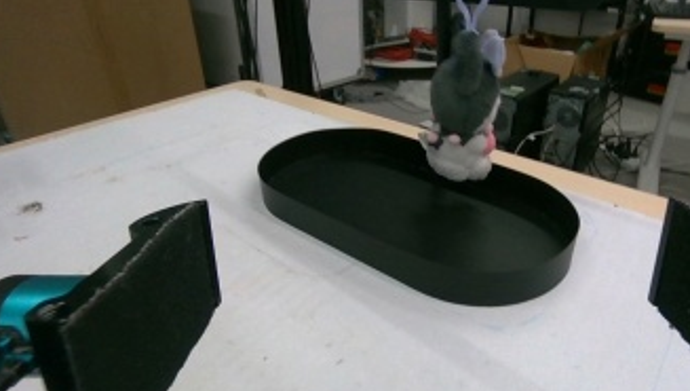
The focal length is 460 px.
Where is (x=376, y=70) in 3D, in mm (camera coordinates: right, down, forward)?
(222, -849, 3125)

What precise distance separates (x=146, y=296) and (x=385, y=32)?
3.466 meters

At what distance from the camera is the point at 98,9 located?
1.791 meters

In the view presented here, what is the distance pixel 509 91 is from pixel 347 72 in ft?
5.034

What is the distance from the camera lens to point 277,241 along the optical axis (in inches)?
14.83

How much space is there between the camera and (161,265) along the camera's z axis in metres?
0.076

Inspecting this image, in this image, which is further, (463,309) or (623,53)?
(623,53)

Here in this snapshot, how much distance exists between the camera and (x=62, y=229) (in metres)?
0.415

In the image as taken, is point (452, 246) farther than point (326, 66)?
No

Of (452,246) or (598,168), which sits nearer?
(452,246)

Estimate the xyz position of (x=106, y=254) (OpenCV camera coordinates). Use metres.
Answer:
(-0.187, 0.047, 0.377)

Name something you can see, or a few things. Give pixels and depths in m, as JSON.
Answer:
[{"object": "black oval tray", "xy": [359, 210], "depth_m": 0.411}, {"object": "small dark grey plush toy", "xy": [461, 108], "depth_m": 0.345}]

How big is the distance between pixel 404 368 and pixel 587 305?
0.439 ft

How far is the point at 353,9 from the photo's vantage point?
9.367ft

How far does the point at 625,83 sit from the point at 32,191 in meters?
2.868

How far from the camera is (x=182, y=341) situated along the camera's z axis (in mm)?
82

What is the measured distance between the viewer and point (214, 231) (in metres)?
0.397

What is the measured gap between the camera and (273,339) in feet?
0.940
